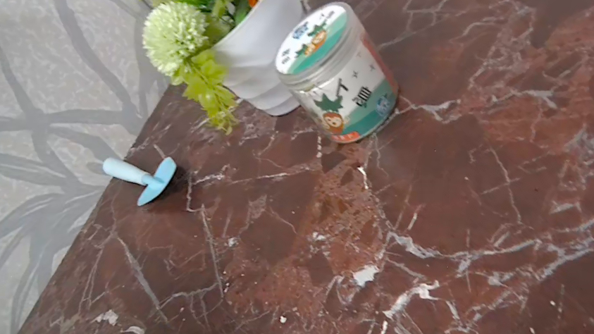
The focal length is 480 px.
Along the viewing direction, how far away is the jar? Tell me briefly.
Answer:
In camera coordinates, the jar has a depth of 15.3 inches.
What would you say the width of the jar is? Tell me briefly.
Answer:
In reality, the jar is 3.0 inches wide.
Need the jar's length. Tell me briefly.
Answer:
The real-world length of the jar comes to approximately 4.5 inches.
